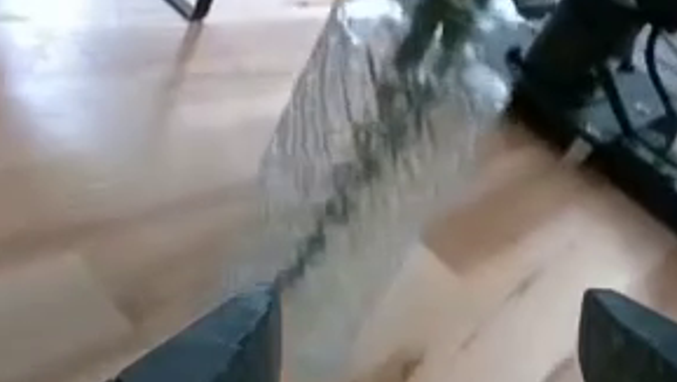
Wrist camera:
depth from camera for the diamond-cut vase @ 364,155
21.7 centimeters.
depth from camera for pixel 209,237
28.3 centimeters.
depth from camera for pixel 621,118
49.0 centimeters.
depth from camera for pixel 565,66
48.8 centimeters.
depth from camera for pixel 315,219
22.8 centimeters.
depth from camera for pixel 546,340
32.1 centimeters.
